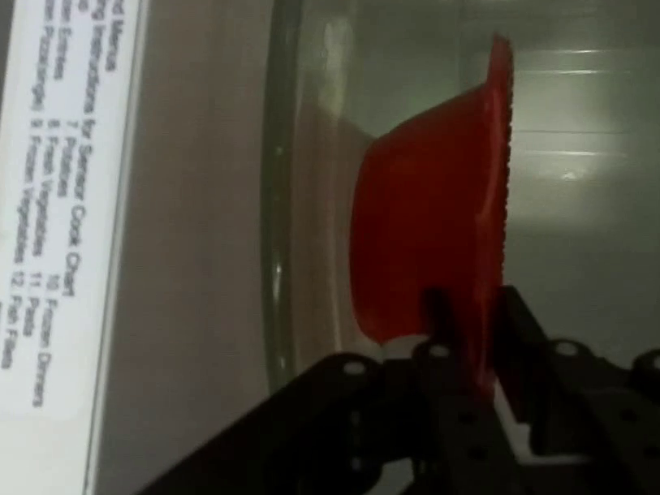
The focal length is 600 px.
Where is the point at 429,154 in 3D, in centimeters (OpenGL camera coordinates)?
(3.0, 2.8, -17.9)

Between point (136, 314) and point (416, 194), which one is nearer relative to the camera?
point (136, 314)

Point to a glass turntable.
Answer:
[276, 278]

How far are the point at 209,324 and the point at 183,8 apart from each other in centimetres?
7.4

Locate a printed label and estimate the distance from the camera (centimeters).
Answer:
(43, 198), 12.5 centimeters

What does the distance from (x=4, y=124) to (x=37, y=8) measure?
0.083ft

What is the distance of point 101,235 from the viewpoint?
12.2cm

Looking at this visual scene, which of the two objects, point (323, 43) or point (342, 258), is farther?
point (342, 258)

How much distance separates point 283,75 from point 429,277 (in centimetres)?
6.9

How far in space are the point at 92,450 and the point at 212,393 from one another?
3.8cm

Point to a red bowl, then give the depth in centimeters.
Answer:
(425,213), 17.4 centimeters

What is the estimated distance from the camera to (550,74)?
0.514m

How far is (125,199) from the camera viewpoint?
123mm

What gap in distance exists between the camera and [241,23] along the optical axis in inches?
5.91

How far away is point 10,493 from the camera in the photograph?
0.122 metres

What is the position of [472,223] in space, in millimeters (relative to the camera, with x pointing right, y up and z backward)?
(38, 6, -158)

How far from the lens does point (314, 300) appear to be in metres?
0.176

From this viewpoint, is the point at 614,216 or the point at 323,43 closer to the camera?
the point at 323,43

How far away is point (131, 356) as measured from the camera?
128mm

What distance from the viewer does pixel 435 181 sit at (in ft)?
0.569
